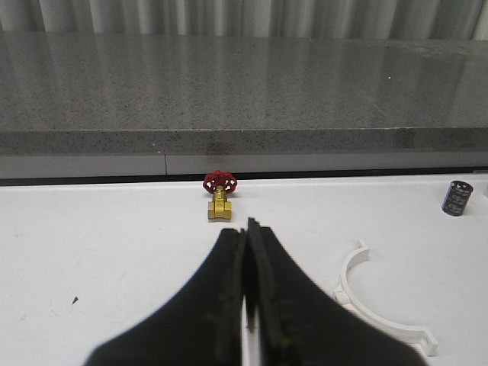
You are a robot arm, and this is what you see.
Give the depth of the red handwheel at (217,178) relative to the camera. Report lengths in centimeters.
55.7 cm.

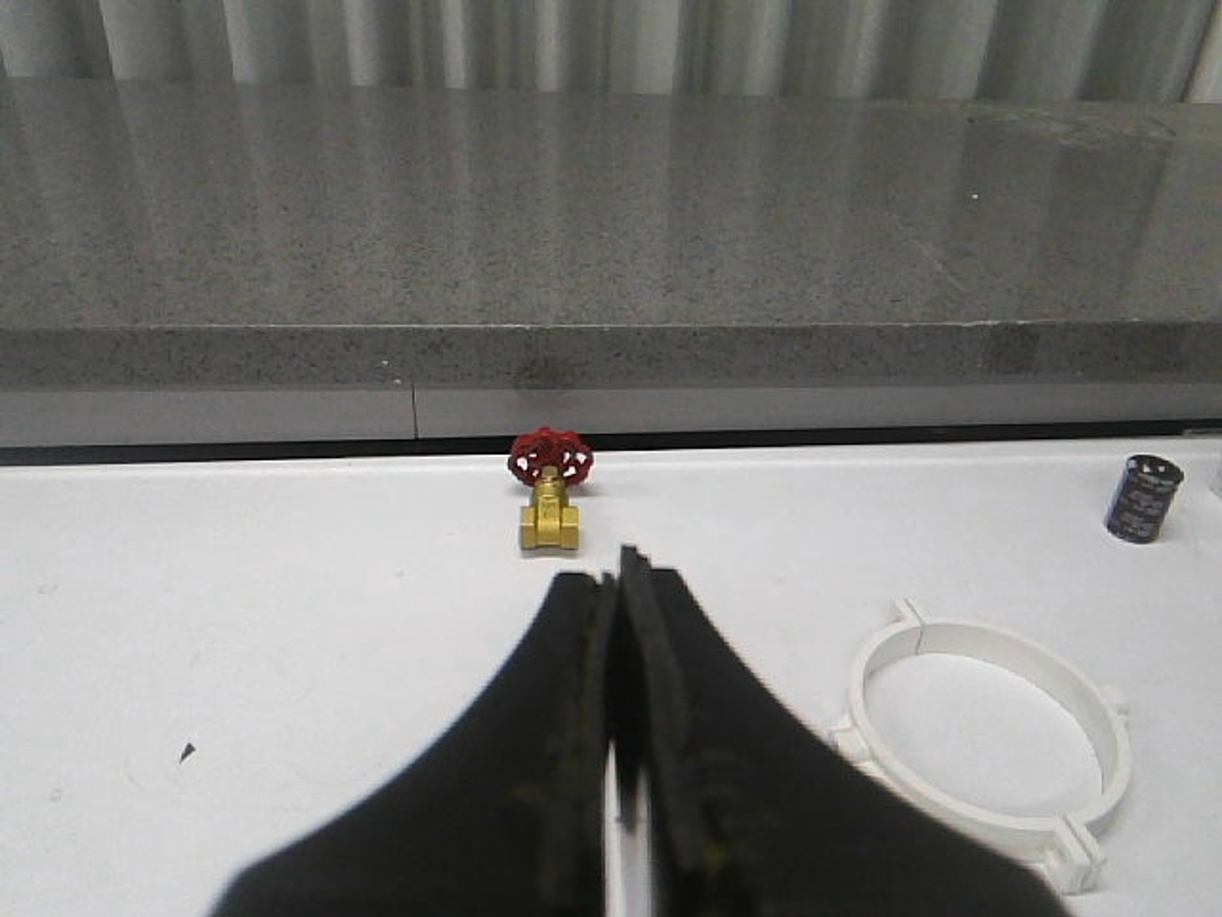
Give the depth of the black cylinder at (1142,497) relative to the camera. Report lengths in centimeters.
54.1 cm.

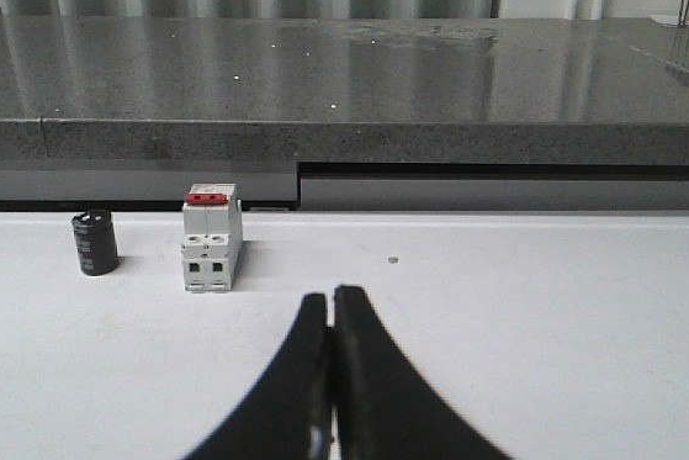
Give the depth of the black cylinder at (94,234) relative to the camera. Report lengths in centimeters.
47.7 cm.

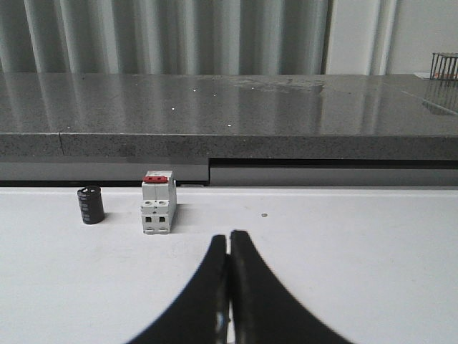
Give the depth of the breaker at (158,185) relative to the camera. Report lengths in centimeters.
45.8 cm.

